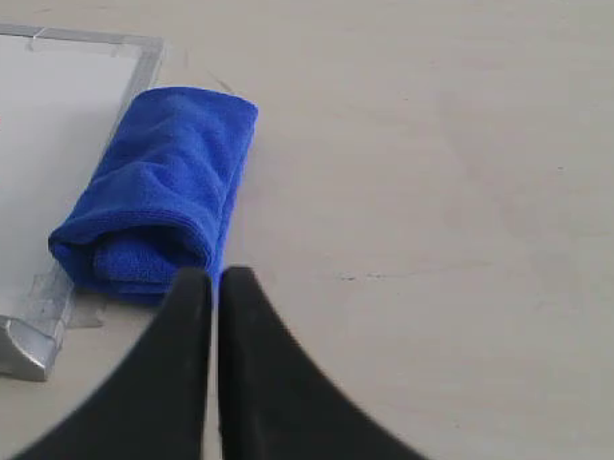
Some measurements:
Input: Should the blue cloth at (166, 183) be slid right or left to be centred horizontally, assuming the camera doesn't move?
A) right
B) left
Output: A
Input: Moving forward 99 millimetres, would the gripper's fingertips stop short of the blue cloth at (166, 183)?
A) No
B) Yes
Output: B
